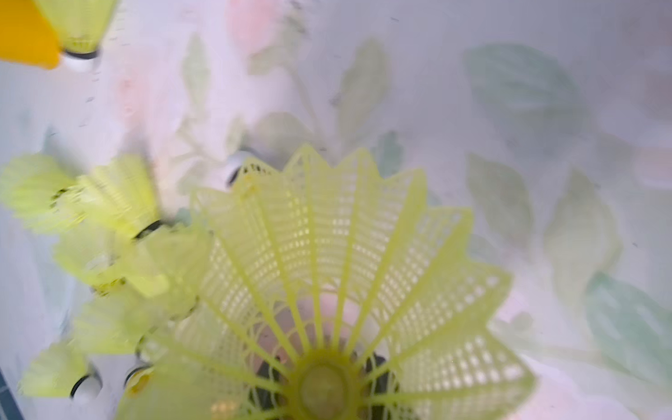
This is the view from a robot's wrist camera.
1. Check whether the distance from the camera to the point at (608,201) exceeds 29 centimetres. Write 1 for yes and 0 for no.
0
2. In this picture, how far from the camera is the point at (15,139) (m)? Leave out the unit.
0.384
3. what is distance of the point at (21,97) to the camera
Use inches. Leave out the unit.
14.1
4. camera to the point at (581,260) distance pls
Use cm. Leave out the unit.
14.6
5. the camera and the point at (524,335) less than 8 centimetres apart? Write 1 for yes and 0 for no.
0
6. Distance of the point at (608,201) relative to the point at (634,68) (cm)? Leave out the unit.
5.0
